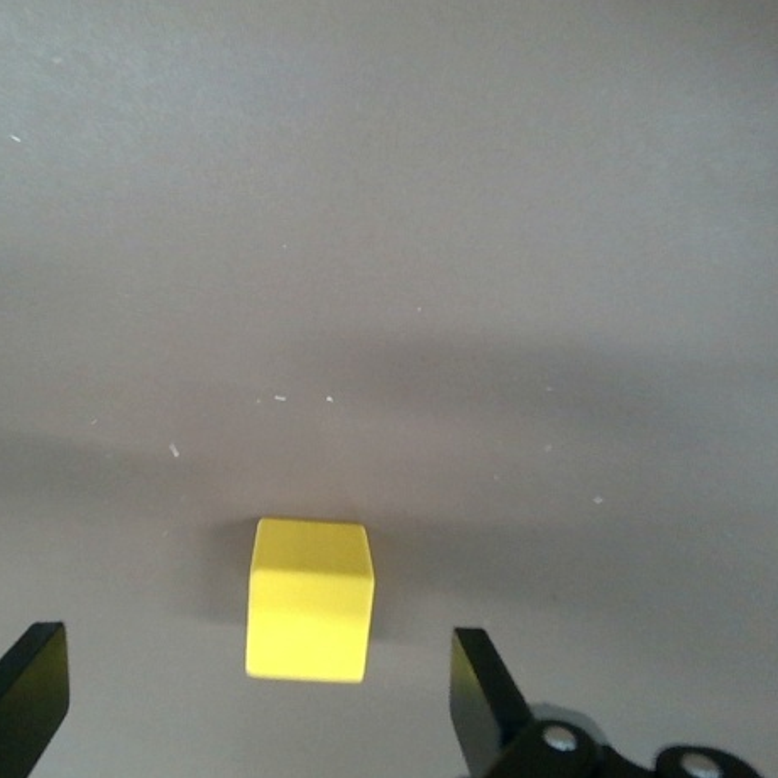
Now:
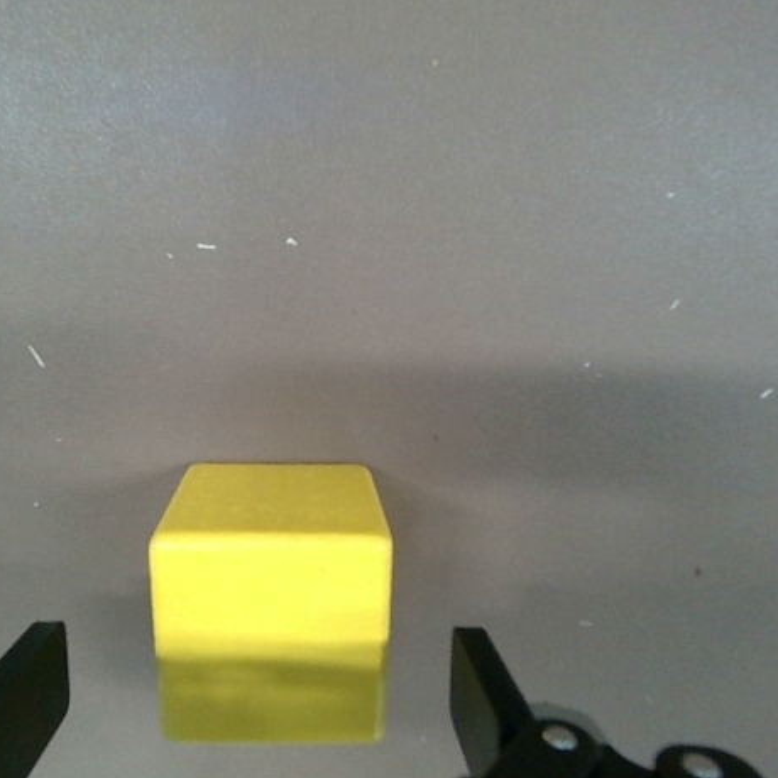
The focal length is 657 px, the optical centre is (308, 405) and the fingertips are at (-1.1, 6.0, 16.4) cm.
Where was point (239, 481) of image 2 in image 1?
[290, 533]
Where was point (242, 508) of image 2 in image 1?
[292, 553]
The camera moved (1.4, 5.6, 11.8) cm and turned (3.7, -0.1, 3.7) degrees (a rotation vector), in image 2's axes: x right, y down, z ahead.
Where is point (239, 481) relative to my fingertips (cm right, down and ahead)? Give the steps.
Same point in image 1: (290, 533)
Lens distortion: small
Without the rotation = (290, 533) rotated by (-3.7, 0.1, -3.7) degrees = (301, 579)
Disparity in y = 579 − 481 = 98 px
Pixels from centre = 579 − 405 = 174 px
Depth = (focal length × move down − pixels from centre × move ahead) / disparity = (657 × 5.6 − 174 × 11.8) / 98 = (3679.2 − 2053.2) / 98 = 1626 / 98 = 16.6 cm
Right of the camera = (x − centre x) × depth / focal length = (239 − 308) × 16.6 / 657 = -1.7 cm
Down from the camera = (y − centre y) × depth / focal length = (481 − 405) × 16.6 / 657 = 1.9 cm
Offset = (right, down, depth) − fingertips = (-1.7, 1.9, 16.6) − (-1.1, 6.0, 16.4) = (-0.6, -4.1, 0.2) cm
Would the fingertips close on that exact spot? no
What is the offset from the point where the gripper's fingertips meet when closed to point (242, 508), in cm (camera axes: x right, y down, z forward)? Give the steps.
Same point in image 1: (292, 553)
Lens distortion: small
Without the rotation = (292, 553) rotated by (-3.7, 0.1, -3.7) degrees = (304, 599)
Disparity in y = 599 − 508 = 91 px
Pixels from centre = 599 − 405 = 194 px
Depth = (focal length × move down − pixels from centre × move ahead) / disparity = (657 × 5.6 − 194 × 11.8) / 91 = (3679.2 − 2289.2) / 91 = 1390 / 91 = 15.3 cm
Right of the camera = (x − centre x) × depth / focal length = (242 − 308) × 15.3 / 657 = -1.5 cm
Down from the camera = (y − centre y) × depth / focal length = (508 − 405) × 15.3 / 657 = 2.4 cm
Offset = (right, down, depth) − fingertips = (-1.5, 2.4, 15.3) − (-1.1, 6.0, 16.4) = (-0.4, -3.6, -1.1) cm
Would the fingertips close on that exact spot? no
